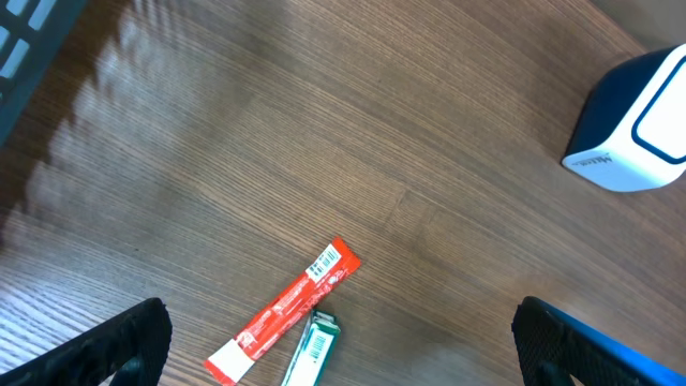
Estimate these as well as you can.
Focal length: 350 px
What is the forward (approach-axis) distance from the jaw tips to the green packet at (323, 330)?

133 mm

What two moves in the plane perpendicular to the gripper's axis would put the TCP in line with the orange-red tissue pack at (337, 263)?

Left 6 mm; down 123 mm

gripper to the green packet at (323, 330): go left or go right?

Left

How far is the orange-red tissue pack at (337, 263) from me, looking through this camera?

316 mm

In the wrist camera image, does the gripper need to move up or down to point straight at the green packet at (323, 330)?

Down

